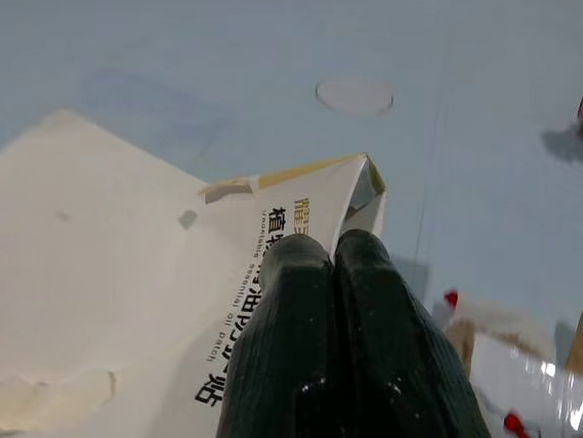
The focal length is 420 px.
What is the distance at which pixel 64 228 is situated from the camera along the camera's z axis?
0.529 ft

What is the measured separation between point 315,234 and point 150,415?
0.064 metres

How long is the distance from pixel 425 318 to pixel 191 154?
15.7cm

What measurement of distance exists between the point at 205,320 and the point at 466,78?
0.261 m

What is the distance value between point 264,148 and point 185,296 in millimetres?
100

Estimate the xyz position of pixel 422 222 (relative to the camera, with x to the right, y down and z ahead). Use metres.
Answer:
(0.059, 0.001, 0.189)

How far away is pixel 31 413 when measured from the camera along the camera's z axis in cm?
11.7

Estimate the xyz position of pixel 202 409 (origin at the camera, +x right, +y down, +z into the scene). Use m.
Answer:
(-0.022, 0.047, 0.103)

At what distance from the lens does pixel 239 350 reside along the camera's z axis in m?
0.066

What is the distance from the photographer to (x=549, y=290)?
0.166 meters

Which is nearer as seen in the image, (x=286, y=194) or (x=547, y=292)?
(x=286, y=194)

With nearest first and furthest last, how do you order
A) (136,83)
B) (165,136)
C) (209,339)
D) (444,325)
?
(209,339) < (444,325) < (165,136) < (136,83)

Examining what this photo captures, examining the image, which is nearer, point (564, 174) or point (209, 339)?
point (209, 339)

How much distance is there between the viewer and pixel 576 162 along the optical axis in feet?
0.763

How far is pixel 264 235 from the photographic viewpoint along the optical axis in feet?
0.440

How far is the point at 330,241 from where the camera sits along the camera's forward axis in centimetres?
10.9

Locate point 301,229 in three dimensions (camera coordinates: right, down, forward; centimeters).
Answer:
(0.3, 0.3, 12.1)

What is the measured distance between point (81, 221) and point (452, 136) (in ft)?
0.649

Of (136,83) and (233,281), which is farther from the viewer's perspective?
(136,83)

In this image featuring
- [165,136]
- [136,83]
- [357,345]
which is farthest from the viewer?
[136,83]

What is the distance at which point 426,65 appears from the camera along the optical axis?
0.998 ft

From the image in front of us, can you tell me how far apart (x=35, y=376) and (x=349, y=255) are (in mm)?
103

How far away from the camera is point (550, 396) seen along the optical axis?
0.129m
